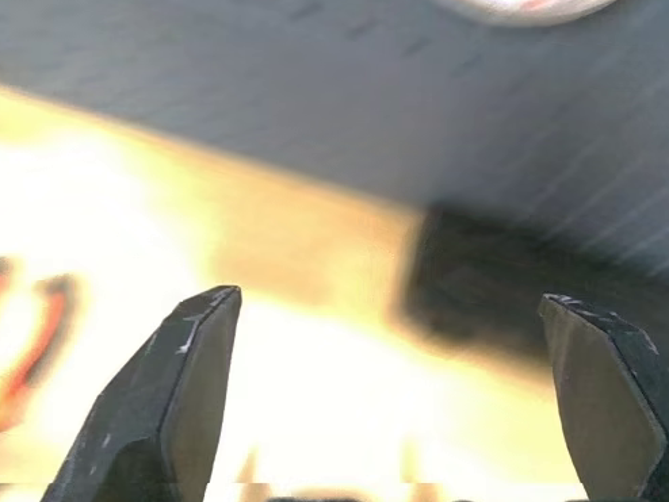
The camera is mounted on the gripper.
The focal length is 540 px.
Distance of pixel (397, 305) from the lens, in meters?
roughly 0.319 m
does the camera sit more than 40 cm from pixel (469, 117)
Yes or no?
no
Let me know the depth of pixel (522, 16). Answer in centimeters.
roughly 21.7 cm
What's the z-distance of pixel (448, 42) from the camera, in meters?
roughly 0.237 m
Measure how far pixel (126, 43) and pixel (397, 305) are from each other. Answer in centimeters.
roughly 20.6 cm
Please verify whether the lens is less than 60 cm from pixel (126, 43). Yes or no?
yes
